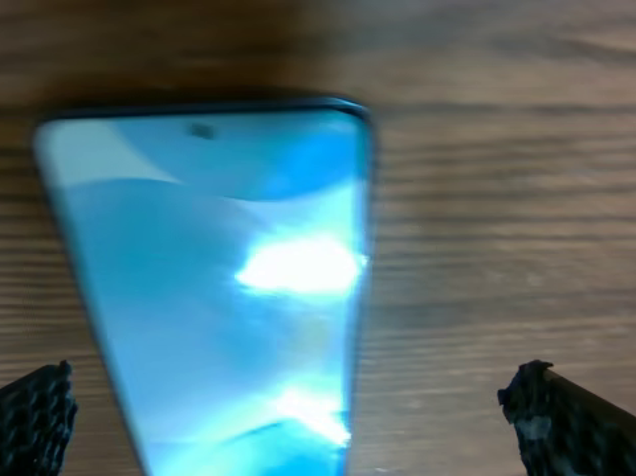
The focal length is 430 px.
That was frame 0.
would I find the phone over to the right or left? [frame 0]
Left
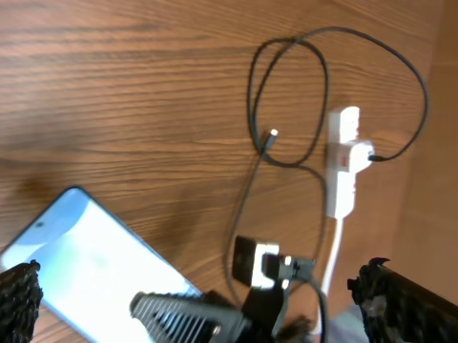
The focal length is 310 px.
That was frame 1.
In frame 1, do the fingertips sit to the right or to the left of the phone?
Right
